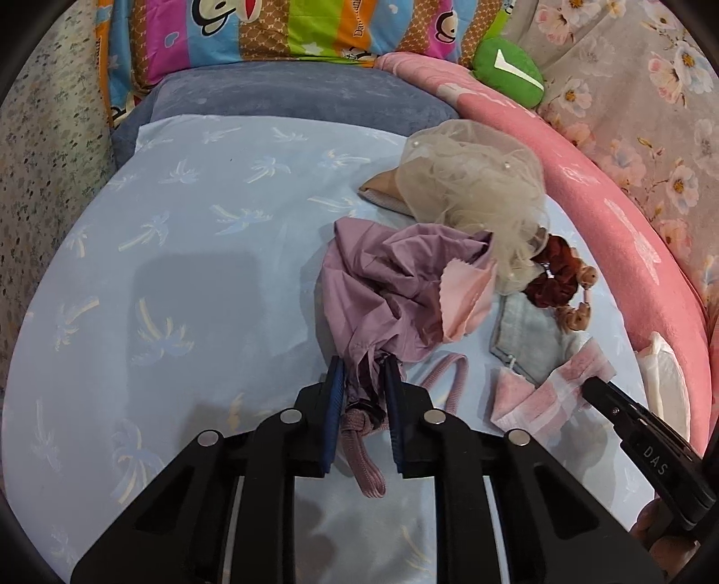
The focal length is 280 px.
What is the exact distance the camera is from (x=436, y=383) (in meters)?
0.155

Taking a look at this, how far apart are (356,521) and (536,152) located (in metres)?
0.648

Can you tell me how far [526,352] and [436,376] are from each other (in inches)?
3.23

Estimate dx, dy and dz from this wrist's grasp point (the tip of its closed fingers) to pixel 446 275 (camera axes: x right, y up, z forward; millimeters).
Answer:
(40, 44, 3)

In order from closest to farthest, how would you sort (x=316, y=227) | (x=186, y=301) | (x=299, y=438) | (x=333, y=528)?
(x=299, y=438), (x=333, y=528), (x=186, y=301), (x=316, y=227)

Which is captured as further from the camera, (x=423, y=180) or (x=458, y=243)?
(x=423, y=180)

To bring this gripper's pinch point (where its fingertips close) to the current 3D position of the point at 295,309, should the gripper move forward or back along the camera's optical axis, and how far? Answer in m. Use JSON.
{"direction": "forward", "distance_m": 0.030}

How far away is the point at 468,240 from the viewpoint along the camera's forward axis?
0.489ft

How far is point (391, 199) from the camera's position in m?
0.226

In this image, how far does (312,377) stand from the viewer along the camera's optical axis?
0.140 metres

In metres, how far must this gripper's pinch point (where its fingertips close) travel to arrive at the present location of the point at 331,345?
0.030

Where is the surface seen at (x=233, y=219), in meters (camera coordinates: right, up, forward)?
(-0.101, 0.057, 0.189)

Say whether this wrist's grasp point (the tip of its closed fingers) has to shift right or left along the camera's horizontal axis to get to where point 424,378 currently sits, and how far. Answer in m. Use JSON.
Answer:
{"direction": "right", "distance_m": 0.035}

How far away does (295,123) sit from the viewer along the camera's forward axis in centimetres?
30.6

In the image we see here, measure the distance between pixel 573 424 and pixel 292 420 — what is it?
0.704 ft

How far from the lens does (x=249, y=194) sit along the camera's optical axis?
20.9cm

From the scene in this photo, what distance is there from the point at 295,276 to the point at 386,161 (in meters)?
0.188

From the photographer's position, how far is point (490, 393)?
0.158 meters

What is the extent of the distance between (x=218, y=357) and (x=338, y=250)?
0.311 feet

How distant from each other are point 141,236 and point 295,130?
22.3 cm

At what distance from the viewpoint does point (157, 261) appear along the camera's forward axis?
153 mm

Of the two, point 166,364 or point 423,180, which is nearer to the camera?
point 166,364

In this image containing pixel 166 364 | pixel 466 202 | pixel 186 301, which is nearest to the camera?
pixel 166 364

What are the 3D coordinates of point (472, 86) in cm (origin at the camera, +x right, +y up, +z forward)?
(33.9, 65.4, 64.1)

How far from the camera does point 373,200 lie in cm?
23.1

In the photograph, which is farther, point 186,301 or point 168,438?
point 186,301

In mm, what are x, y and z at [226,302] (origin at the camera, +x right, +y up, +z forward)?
(-84, -5, 152)
